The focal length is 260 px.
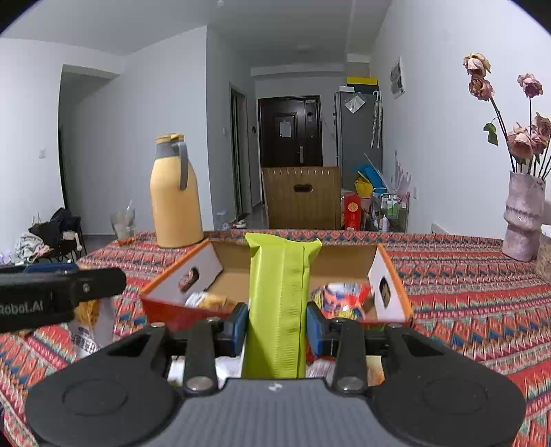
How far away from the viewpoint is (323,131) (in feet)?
14.36

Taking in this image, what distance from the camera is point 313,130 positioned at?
14.425 feet

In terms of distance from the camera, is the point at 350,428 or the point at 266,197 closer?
the point at 350,428

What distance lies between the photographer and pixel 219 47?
253.0 centimetres

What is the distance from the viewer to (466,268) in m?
0.46

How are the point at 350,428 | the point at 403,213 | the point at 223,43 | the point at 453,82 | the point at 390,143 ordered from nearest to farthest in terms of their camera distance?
the point at 350,428 → the point at 453,82 → the point at 403,213 → the point at 390,143 → the point at 223,43

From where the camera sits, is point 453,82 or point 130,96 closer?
point 453,82

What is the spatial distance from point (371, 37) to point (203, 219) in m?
3.15

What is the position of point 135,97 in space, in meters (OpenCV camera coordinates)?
(-1.796, -1.925, 2.493)

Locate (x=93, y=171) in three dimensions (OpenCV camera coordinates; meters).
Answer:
(-2.689, -1.140, 2.948)

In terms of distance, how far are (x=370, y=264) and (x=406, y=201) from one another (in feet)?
5.82

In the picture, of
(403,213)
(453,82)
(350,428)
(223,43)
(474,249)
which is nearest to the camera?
(350,428)

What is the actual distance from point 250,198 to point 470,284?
4076 mm

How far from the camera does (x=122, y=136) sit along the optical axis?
2.70 metres

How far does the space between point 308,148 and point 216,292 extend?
4605 mm

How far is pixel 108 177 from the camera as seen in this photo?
2945 millimetres

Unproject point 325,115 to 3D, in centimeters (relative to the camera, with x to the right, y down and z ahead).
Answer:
(90.7, -247.2, 423.6)

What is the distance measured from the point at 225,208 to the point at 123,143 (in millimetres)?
1688

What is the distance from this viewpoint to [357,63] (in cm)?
287.2

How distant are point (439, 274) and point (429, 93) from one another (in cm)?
146.5

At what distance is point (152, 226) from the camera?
122.07 inches

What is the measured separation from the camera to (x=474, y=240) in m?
0.62

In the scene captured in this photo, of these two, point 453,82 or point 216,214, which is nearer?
point 453,82
